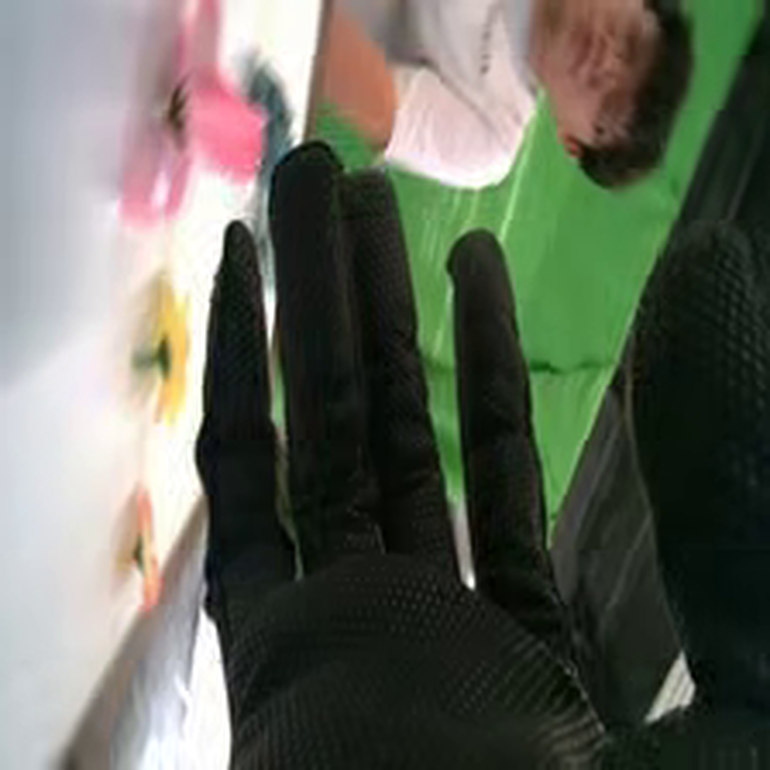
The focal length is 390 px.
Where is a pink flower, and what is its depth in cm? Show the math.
Pixel: (204, 118)
Endpoints: (164, 106), (260, 145)
Size in the image = sqrt((260 - 164)^2 + (145 - 106)^2) = 104 px
Physical size ≈ 4.2 cm
Distance from the camera = focal length * physical size / size in the image = 390 * 4.2 / 104 = 15.8 cm
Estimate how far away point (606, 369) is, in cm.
134.8
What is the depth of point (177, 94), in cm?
16.1
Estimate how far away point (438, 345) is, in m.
1.336
